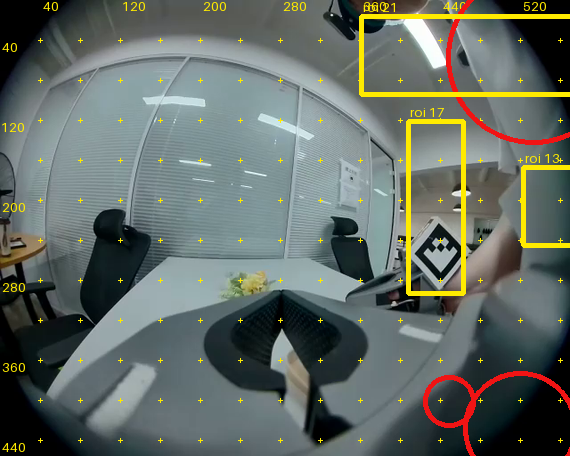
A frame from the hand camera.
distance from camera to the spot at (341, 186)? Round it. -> 1.23 m.
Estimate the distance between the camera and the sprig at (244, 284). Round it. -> 0.39 m.
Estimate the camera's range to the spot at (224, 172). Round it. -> 0.80 m.
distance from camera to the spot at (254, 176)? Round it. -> 0.88 m.
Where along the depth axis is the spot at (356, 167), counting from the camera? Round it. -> 1.34 m.
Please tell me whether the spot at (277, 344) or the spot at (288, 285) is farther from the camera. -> The spot at (288, 285).
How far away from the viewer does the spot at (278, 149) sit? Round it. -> 0.94 m.
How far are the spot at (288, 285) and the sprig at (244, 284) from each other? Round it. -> 0.24 m.
